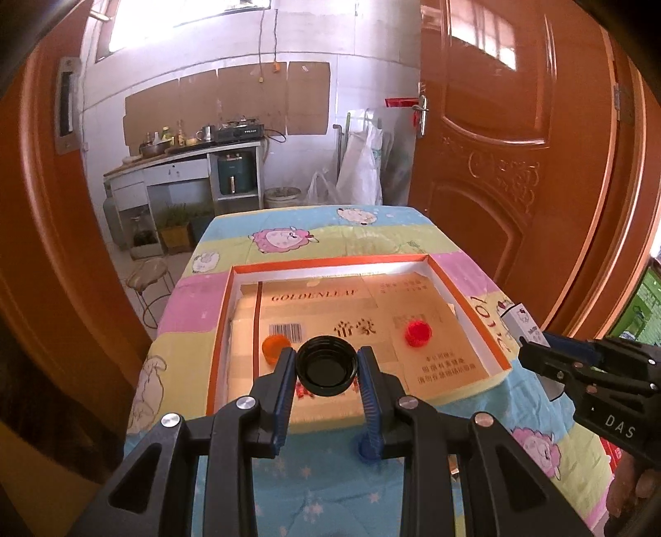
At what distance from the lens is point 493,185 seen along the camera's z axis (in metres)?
0.591

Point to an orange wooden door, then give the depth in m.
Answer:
(516, 144), 0.455 m

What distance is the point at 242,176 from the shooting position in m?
1.546

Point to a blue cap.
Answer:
(367, 447)

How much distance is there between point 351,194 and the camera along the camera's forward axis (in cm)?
146.5

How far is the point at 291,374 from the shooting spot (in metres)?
0.102

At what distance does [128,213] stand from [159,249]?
0.404 metres

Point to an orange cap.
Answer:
[275, 347]

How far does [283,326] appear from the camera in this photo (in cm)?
28.6

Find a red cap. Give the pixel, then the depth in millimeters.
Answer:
(417, 333), 273 millimeters

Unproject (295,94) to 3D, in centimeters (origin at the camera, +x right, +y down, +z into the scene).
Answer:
(-26.1, -153.7, 156.3)

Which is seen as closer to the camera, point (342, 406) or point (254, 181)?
point (342, 406)

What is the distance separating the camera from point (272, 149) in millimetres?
1763

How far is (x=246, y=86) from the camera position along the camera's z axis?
4.736ft

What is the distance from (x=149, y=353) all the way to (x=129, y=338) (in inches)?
1.35

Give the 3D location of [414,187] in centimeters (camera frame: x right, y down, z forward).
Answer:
(39.1, -46.0, 104.1)

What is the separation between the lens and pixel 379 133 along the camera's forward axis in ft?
4.146

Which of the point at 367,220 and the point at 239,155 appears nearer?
the point at 367,220

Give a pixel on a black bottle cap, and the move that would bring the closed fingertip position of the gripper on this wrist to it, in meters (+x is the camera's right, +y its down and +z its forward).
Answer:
(327,367), offset (0.000, 0.003, -0.012)

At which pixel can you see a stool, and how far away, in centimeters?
[148, 276], 100.6 centimeters

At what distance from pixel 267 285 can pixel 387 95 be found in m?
2.192

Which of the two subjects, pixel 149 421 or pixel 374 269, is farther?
pixel 374 269

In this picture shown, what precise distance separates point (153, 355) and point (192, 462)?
0.249 meters
